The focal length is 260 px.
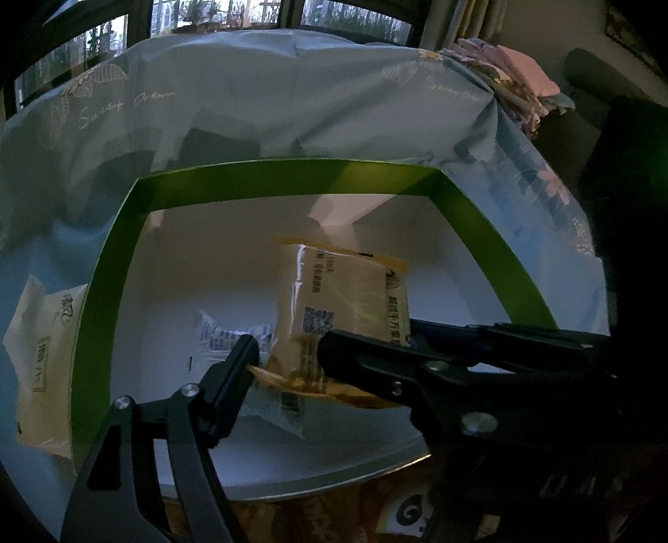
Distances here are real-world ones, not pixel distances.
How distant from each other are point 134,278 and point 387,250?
0.20m

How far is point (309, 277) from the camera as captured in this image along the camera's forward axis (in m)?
0.12

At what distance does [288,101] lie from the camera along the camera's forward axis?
290 mm

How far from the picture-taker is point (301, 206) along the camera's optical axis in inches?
8.20

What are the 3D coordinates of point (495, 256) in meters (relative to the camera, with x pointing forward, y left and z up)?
(0.166, -0.121, 0.013)

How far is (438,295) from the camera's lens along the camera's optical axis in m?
0.20

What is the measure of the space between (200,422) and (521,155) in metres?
0.67

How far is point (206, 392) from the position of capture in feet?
0.23

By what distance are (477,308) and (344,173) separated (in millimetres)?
155

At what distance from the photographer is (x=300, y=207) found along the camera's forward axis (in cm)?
20.9

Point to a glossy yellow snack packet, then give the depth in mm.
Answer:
[346, 309], 110 mm

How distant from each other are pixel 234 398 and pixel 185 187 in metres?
0.16

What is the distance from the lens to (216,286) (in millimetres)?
173

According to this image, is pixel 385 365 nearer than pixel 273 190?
Yes

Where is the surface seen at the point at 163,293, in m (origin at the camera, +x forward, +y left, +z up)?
(0.154, 0.124, -0.014)

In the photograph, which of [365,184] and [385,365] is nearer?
[385,365]

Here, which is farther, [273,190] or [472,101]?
[472,101]

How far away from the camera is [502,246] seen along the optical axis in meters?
0.16
